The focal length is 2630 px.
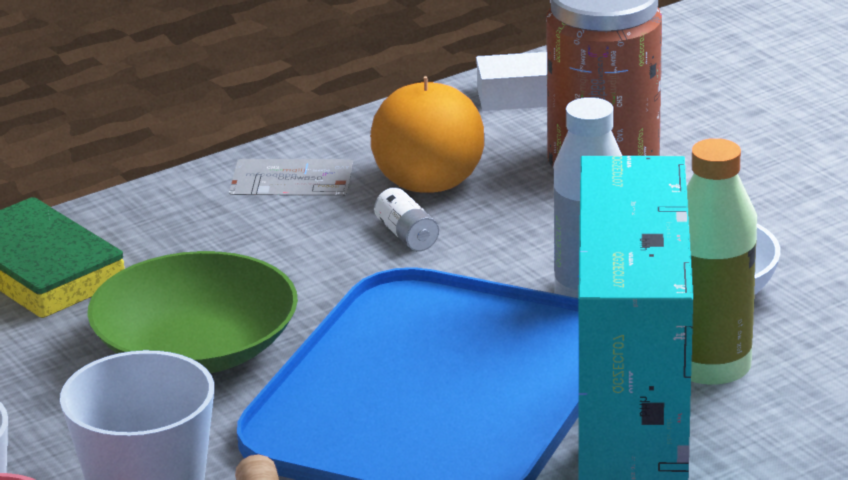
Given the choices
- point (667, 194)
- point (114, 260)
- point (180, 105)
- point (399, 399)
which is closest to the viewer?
point (667, 194)

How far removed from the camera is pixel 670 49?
2.089m

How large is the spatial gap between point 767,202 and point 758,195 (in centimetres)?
1.2

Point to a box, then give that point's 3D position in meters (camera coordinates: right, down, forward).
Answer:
[634, 319], at (0.111, 0.042, 1.382)

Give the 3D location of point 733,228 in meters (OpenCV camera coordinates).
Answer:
(0.190, -0.007, 1.615)

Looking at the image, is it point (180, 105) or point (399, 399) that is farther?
point (180, 105)

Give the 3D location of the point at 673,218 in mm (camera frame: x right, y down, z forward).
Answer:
(137, -12, 1447)

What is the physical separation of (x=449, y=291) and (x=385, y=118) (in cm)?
16.0

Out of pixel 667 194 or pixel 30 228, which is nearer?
pixel 667 194

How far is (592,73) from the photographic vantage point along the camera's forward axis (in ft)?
6.063

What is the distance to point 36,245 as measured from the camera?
1798mm

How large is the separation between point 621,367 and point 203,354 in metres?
0.399

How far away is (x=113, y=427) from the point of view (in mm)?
1574

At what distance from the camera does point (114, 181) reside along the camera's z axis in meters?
3.645

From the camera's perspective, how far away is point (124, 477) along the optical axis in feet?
4.957

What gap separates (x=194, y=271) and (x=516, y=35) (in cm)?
229.1

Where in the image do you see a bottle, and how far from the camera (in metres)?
(721, 263), 1.623 metres

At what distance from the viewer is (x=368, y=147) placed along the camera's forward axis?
196.1cm

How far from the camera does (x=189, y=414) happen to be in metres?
1.566
